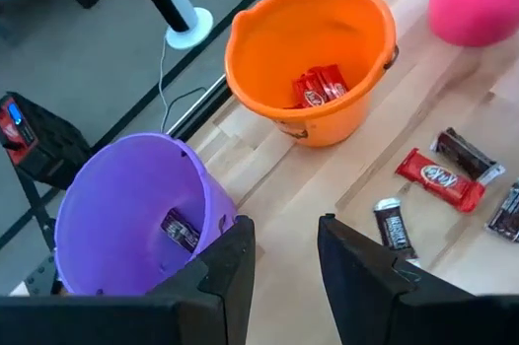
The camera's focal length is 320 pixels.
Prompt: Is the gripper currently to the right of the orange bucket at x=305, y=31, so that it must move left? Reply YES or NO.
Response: NO

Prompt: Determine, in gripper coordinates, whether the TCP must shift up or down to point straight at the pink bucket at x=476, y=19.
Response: In the tool frame, the vertical direction toward the pink bucket at x=476, y=19 is up.

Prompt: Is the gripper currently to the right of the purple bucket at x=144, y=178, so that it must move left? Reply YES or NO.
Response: YES

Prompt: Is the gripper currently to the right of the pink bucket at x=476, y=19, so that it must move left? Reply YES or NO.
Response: NO

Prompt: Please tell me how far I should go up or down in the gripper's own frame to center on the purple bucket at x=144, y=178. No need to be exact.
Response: The up/down move of the end effector in its own frame that lines it up with the purple bucket at x=144, y=178 is 3 inches down.

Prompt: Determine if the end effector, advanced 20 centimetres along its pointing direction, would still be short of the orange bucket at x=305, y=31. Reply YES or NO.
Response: YES

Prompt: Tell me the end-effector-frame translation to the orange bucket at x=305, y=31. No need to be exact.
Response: You'd move 2 inches to the right, 3 inches up and 13 inches forward.

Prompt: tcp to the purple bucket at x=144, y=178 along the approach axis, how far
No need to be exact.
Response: Approximately 11 inches.

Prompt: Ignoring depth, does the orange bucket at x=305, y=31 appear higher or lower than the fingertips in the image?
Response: In the image, the orange bucket at x=305, y=31 appears higher than the fingertips.

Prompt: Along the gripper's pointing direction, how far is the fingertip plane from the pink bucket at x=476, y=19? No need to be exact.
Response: Around 12 inches to go.

